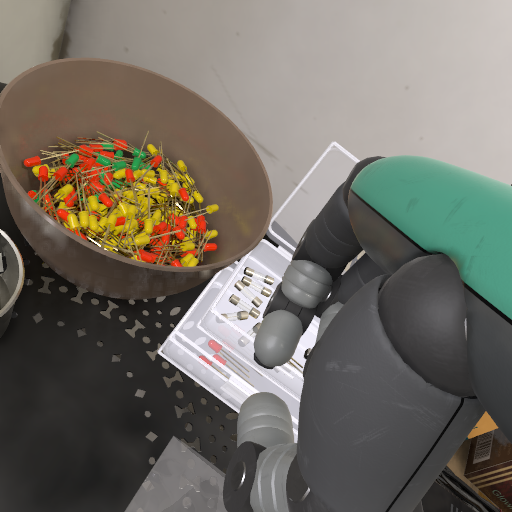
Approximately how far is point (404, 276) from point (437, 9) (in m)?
0.34

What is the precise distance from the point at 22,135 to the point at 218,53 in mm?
240

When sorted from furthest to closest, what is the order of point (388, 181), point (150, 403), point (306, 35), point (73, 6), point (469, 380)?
1. point (73, 6)
2. point (306, 35)
3. point (150, 403)
4. point (388, 181)
5. point (469, 380)

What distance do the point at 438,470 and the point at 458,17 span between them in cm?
35.9

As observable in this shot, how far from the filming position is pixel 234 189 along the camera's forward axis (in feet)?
1.05

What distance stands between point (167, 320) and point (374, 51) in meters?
0.28

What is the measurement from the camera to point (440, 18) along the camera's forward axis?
361 millimetres

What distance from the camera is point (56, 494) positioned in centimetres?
21.2

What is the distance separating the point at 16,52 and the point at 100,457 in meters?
0.41

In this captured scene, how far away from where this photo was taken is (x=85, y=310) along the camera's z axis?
26.9 cm

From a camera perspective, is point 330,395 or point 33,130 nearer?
point 330,395

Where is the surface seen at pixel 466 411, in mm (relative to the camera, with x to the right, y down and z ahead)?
(42, 31, 93)

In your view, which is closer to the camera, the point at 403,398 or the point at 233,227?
the point at 403,398

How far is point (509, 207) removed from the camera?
92 mm

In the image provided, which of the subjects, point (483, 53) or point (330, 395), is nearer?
point (330, 395)

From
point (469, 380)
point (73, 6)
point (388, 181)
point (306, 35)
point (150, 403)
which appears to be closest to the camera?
point (469, 380)

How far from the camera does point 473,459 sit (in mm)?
515

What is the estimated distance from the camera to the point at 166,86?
0.31 meters

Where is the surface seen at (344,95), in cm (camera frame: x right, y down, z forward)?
(8.0, -14.5, 42.3)

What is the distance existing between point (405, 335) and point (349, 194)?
6.9cm

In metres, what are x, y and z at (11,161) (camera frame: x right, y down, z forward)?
(-0.135, -0.052, 0.258)

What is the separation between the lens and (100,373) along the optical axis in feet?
0.83

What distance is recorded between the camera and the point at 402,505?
106mm
